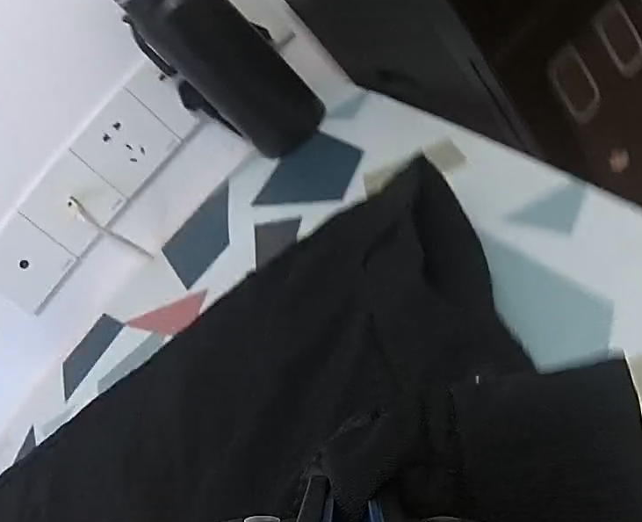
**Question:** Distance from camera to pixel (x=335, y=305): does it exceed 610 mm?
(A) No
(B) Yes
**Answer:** A

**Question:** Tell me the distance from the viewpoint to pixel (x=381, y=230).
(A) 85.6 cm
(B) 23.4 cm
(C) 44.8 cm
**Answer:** C

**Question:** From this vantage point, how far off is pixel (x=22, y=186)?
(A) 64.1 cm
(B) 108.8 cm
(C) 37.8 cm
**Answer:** A

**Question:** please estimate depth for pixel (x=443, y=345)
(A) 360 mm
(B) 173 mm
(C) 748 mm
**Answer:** A

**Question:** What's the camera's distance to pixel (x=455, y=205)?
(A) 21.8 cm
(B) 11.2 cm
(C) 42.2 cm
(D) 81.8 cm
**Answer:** C

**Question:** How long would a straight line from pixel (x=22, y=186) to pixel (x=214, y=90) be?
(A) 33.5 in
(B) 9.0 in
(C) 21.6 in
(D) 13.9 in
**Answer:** B

